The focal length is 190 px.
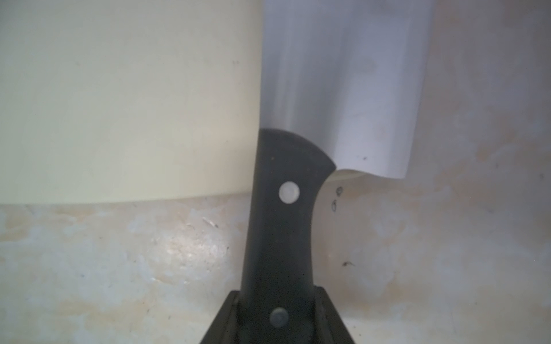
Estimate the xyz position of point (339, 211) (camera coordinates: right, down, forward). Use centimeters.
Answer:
(3.1, 1.4, 9.0)

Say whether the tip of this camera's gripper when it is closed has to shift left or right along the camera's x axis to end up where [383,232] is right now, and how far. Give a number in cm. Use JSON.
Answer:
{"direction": "right", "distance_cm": 5.2}

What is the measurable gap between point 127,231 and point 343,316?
11.7cm

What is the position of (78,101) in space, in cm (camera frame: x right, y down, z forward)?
(-8.2, -3.1, 8.2)

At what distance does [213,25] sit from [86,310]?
149 mm

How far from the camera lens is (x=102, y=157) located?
0.09 metres

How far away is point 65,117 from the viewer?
0.273 ft

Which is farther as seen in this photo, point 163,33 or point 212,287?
point 212,287

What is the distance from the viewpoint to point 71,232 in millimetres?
96

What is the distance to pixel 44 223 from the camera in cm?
9.5

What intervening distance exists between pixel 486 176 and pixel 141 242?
0.546 ft

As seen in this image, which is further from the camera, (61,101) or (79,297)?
(79,297)

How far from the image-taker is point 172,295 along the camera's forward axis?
0.332 ft

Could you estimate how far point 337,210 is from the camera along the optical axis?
0.297 feet

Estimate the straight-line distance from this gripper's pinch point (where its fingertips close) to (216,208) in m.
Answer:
0.05

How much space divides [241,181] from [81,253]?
0.296 feet

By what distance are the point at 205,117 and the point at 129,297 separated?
0.10 m

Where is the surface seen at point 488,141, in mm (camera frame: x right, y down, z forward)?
(96, -15, 85)

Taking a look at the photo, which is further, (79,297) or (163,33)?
(79,297)

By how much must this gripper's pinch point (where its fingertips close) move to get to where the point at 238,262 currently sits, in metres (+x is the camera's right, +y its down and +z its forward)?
(-0.018, -0.012, 0.001)

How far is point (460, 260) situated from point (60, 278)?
0.20 meters

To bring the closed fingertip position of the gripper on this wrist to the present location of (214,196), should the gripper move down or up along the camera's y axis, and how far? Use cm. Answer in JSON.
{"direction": "up", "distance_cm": 4.3}

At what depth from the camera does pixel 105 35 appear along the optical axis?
77 millimetres

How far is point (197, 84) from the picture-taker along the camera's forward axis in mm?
80

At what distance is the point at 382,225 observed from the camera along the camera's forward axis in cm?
9.2
